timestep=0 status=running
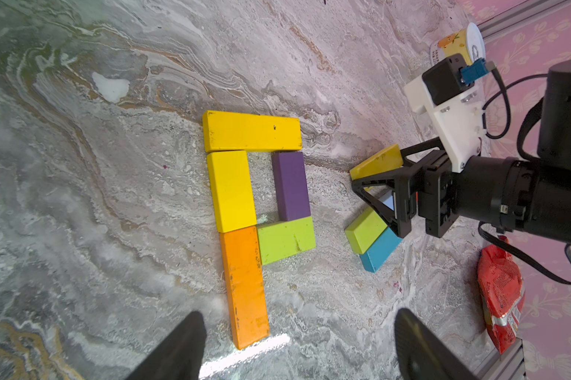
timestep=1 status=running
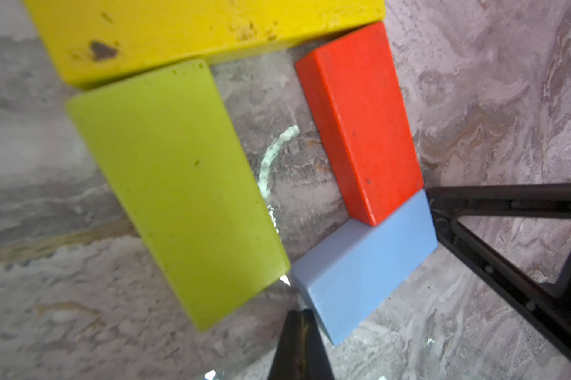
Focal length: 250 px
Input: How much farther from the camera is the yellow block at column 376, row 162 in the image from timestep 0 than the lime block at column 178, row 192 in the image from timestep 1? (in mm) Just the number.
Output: 253
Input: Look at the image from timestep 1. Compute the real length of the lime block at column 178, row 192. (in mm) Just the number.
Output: 60
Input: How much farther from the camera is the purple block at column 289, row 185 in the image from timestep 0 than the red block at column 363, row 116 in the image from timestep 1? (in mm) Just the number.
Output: 154
